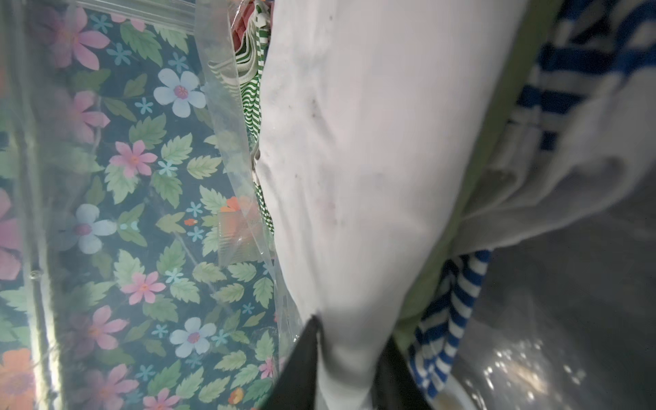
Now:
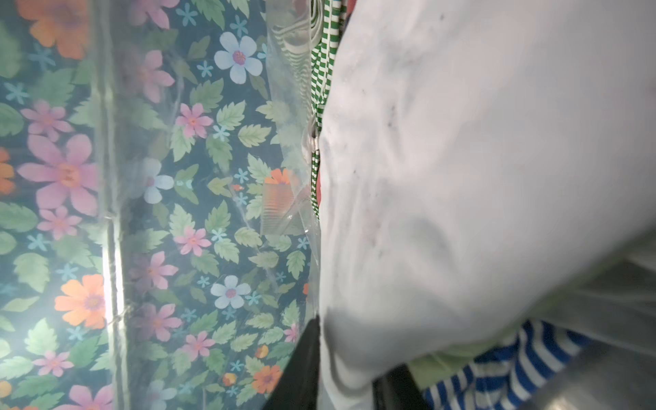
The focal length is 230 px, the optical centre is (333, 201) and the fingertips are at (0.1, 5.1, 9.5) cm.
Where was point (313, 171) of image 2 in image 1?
[259, 193]
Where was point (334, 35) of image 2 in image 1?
[262, 66]
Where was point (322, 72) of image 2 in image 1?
[257, 101]
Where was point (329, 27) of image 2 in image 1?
[260, 59]
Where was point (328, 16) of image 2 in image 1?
[259, 50]
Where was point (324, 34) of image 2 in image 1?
[259, 66]
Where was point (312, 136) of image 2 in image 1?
[256, 159]
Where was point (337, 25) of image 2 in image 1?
[263, 57]
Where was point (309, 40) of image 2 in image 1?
[246, 72]
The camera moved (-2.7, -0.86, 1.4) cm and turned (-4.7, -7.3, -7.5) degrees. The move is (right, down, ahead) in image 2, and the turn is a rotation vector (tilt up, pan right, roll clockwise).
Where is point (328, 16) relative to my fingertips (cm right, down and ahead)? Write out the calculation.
In image 1: (259, 50)
Lens distortion: small, but non-square pixels can throw off triangulation
Depth by eye ≈ 19.4 cm
Right of the camera ≈ -0.5 cm
Down from the camera ≈ -14.6 cm
From the fingertips = (right, down, depth) - fingertips = (-0.5, -14.6, 19.4) - (0.1, 5.1, 9.5) = (-0.6, -19.7, 9.9) cm
Between the fingers? no
